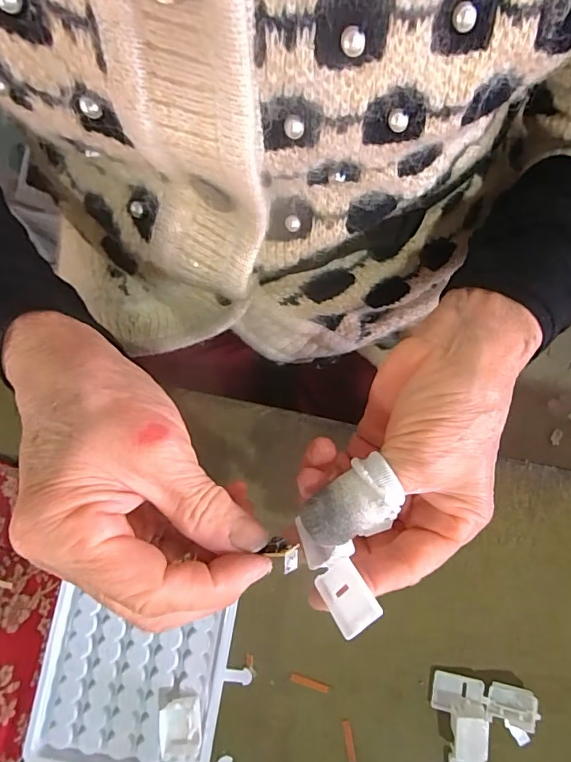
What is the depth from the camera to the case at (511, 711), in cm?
26.1
